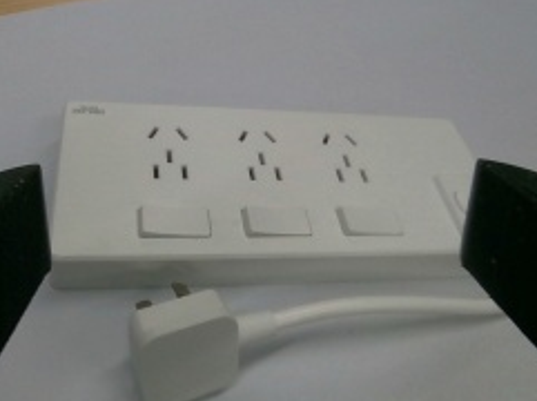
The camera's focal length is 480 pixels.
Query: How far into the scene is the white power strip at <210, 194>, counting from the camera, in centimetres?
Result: 20.9 centimetres.
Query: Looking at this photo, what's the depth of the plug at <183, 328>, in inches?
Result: 6.2 inches.
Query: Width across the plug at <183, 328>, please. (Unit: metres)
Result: 0.037 metres.
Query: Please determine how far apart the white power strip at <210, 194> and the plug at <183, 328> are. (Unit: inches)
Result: 2.6 inches.
